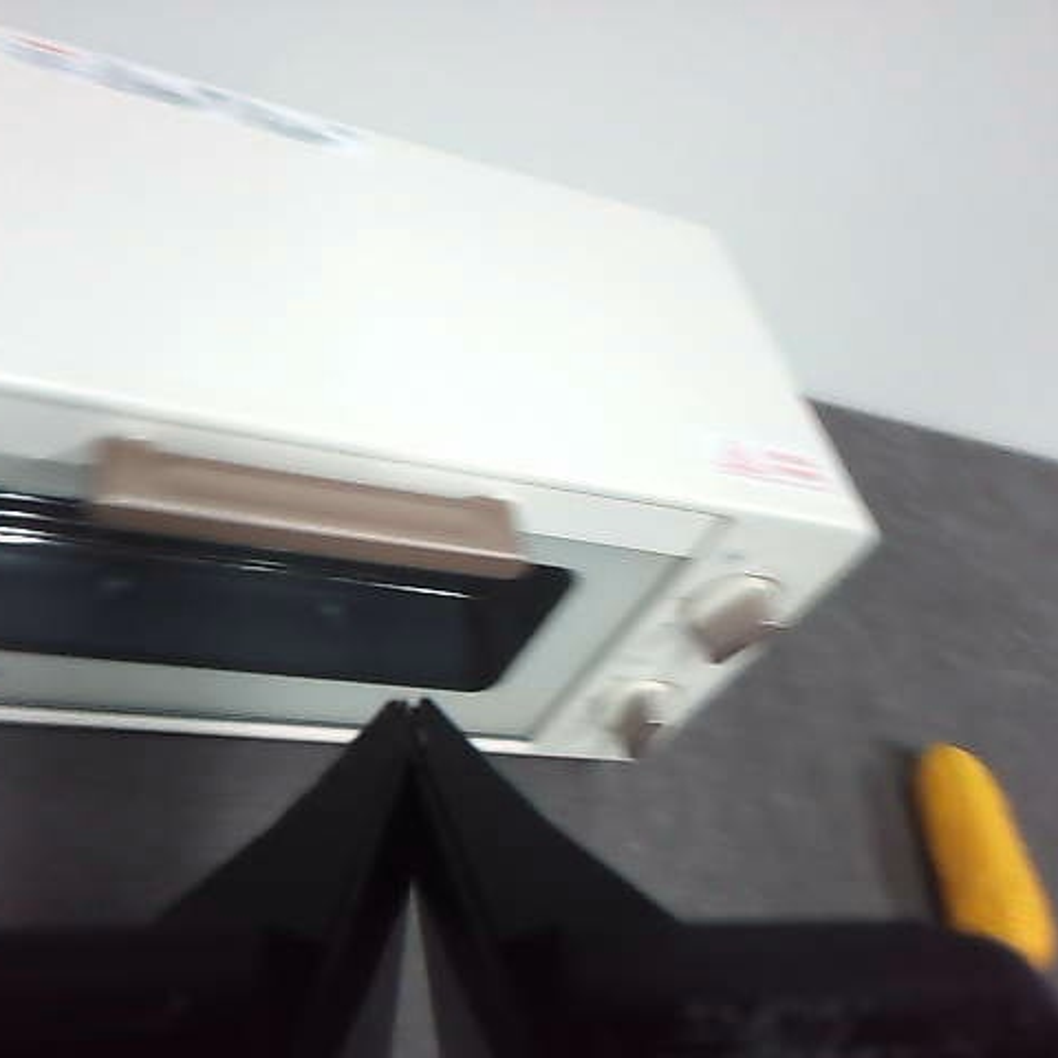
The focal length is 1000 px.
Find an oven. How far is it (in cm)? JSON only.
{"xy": [285, 397], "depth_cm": 31.8}
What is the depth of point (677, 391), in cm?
39.9
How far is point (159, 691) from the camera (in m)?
0.41
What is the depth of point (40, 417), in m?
0.29
